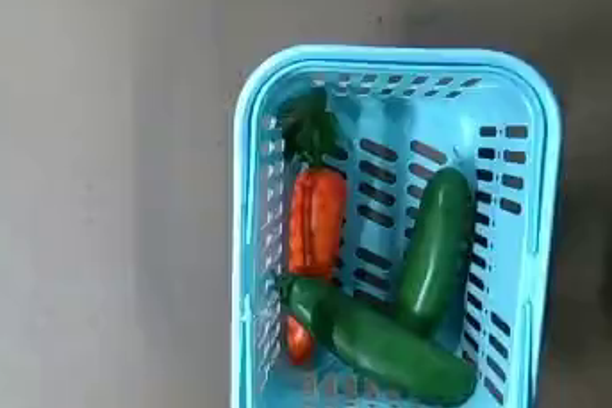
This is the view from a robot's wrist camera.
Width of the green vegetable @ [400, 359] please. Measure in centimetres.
4.8 cm.
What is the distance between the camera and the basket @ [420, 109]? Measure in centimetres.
56.0 cm.
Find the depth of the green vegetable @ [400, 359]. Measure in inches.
20.6 in.
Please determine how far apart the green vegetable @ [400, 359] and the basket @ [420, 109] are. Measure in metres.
0.202 m.
